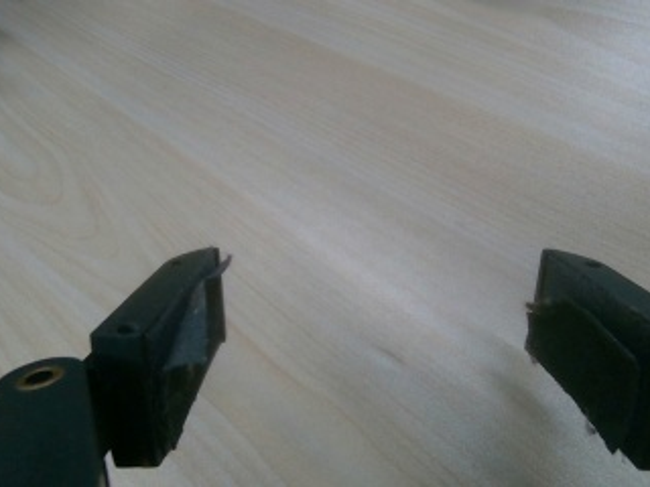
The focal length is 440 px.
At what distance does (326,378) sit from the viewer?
0.13 meters

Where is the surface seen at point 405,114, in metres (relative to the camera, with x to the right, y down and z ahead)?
(0.032, -0.051, 0.173)

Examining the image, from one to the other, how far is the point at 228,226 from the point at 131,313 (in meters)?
0.09

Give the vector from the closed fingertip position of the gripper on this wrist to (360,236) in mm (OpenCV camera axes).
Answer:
(0, -9, 38)

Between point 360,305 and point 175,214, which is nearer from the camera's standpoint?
point 360,305

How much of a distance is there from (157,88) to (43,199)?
72 mm

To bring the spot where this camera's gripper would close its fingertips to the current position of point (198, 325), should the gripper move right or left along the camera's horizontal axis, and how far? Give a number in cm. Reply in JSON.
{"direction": "left", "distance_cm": 3.6}

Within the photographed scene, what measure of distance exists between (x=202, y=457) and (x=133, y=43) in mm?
214

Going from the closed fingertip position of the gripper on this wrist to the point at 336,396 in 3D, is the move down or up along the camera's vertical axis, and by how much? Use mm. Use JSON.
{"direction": "down", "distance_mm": 37}

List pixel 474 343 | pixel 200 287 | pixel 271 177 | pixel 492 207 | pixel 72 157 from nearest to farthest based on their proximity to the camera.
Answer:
1. pixel 200 287
2. pixel 474 343
3. pixel 492 207
4. pixel 271 177
5. pixel 72 157

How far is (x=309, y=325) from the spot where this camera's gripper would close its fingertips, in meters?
0.04

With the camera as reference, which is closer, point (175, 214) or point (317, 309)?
point (317, 309)

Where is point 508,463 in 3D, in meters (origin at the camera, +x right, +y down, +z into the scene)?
(0.046, 0.055, 0.108)

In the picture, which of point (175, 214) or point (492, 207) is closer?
point (492, 207)

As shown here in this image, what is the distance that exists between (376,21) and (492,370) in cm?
16.5

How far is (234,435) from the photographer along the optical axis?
0.412 ft

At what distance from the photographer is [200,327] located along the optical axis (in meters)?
0.09

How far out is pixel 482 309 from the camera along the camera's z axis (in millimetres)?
129

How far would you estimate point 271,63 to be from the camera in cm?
20.5

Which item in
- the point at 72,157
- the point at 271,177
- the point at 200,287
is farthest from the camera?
the point at 72,157

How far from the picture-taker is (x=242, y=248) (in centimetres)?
15.7

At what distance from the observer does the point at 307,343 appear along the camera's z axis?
0.14 m

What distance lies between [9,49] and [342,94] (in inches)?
8.36

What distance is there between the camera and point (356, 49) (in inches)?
7.80

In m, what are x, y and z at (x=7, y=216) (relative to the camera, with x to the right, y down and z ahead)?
(-0.135, -0.012, 0.190)

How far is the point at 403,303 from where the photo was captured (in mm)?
135

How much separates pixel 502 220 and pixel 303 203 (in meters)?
0.07
